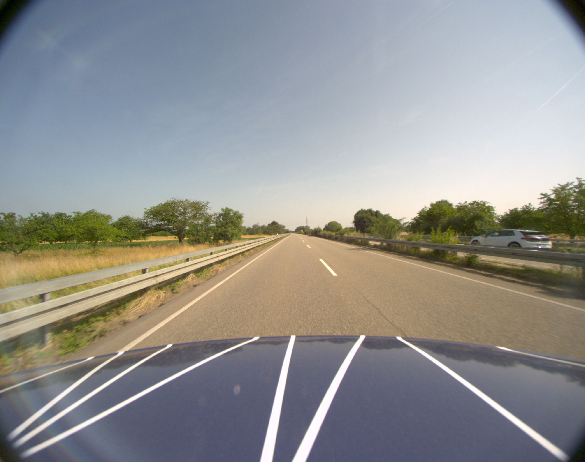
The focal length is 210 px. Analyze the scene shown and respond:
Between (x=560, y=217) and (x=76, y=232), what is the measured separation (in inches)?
2146

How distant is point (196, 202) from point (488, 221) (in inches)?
1966

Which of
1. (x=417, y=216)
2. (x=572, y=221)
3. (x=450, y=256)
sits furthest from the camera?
(x=417, y=216)

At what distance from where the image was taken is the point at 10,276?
9.28 metres

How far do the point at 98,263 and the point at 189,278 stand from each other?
1279 cm

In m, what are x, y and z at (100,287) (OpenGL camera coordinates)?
(-3.55, -1.00, -3.77)

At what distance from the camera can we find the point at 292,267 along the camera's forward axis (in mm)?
9597

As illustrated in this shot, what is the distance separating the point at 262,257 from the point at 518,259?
1179 centimetres

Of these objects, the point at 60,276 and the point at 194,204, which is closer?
the point at 60,276

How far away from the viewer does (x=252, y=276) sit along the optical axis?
7.84 metres

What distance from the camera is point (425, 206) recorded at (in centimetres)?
4374

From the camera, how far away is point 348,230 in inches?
1162

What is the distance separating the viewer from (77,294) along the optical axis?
11.1 feet

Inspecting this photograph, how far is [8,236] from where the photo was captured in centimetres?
1870

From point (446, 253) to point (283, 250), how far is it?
12.1 metres

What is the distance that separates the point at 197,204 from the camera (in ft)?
119

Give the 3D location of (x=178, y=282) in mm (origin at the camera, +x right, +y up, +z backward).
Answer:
(-3778, -1624, -6717)

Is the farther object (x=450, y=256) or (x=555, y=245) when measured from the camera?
(x=555, y=245)

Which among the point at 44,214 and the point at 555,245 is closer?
the point at 555,245

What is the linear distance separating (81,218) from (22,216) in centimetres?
412

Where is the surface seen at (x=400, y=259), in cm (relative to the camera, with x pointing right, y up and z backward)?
(561, -138, -1082)

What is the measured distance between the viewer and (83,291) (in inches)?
136

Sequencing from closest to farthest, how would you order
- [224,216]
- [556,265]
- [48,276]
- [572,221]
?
[556,265], [48,276], [572,221], [224,216]
